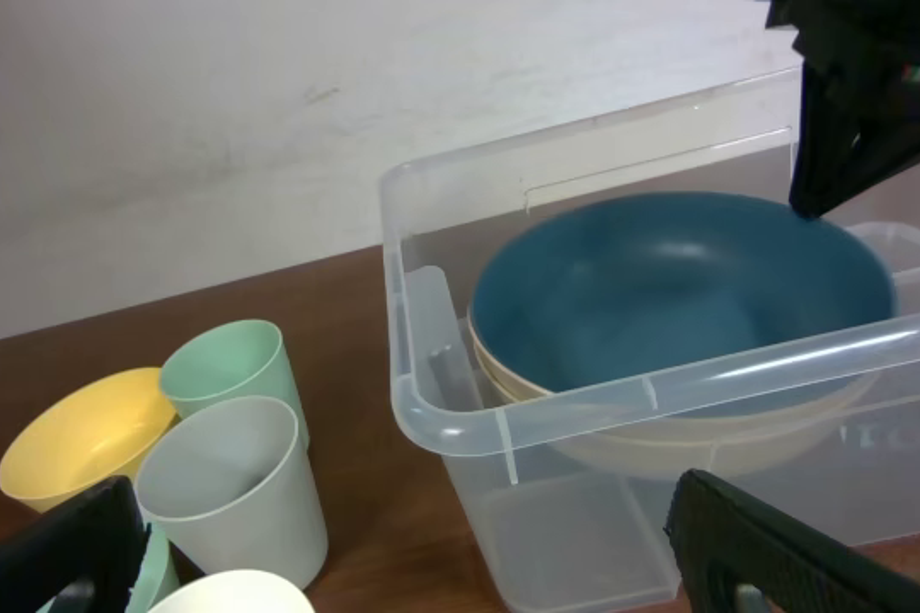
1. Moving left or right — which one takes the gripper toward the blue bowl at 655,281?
Right
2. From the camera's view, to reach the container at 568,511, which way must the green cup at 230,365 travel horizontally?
Right
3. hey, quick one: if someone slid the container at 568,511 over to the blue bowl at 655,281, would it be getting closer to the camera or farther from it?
Farther
